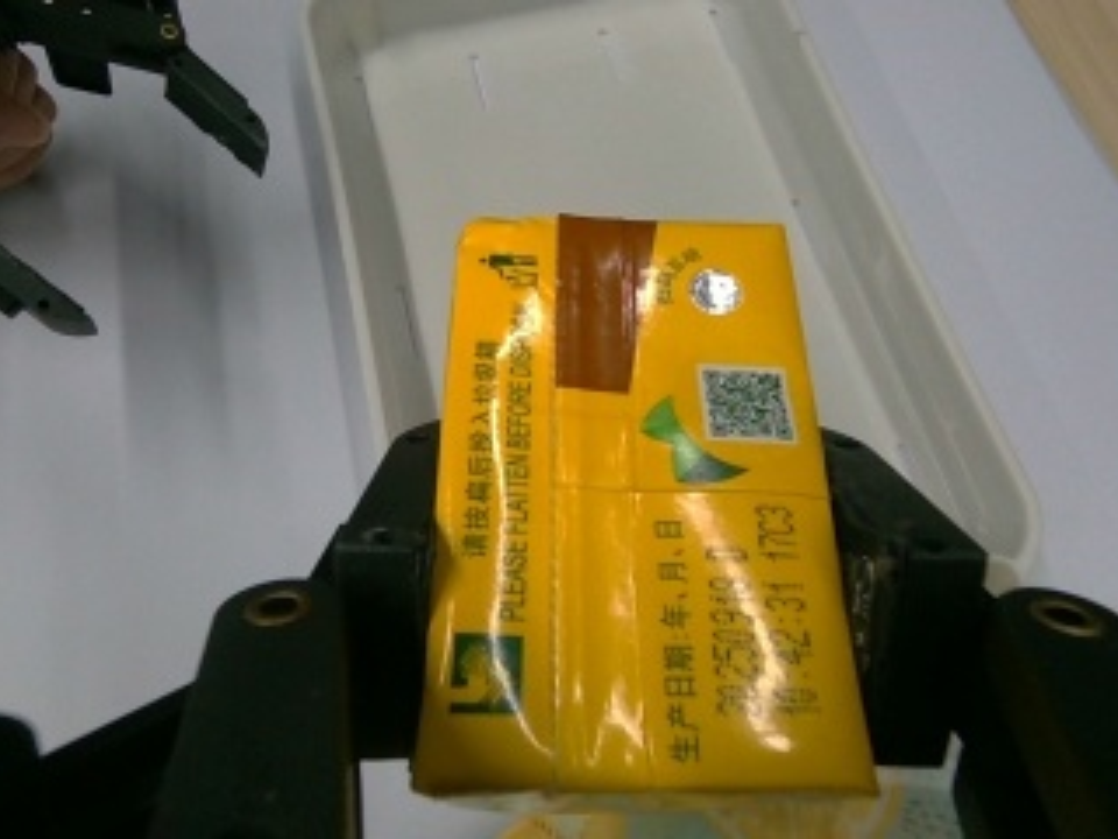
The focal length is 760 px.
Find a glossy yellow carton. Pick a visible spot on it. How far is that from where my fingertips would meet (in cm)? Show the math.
Where the fingertips would meet: pixel (606, 478), depth ≈ 11.2 cm
Glossy yellow carton: pixel (644, 676), depth ≈ 7.2 cm
Ahead = object depth − fingertip depth = 7.2 − 11.2 = -4.0 cm
Right of the fingertips ≈ 0.0 cm
Down from the fingertips ≈ 1.6 cm
Total distance = √(ahead² + right² + down²) = √((-4.0)² + 0.0² + 1.6²) = 4.3 cm
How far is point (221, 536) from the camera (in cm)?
28.0
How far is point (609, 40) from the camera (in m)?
0.36
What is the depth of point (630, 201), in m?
0.33
